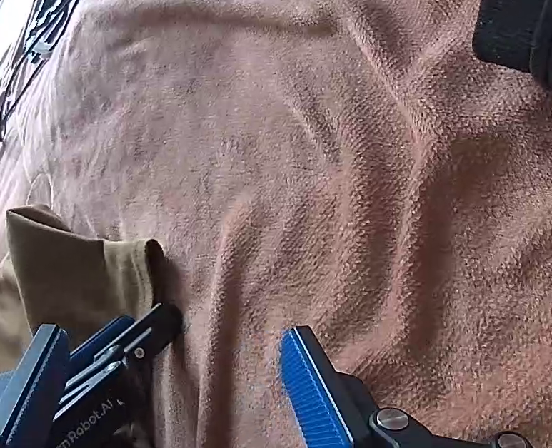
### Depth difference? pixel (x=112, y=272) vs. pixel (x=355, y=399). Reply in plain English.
About 7.2 inches.

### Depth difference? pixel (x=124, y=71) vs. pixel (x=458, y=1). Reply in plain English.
About 6.2 inches.

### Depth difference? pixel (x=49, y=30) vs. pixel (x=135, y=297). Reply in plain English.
About 9.6 inches.

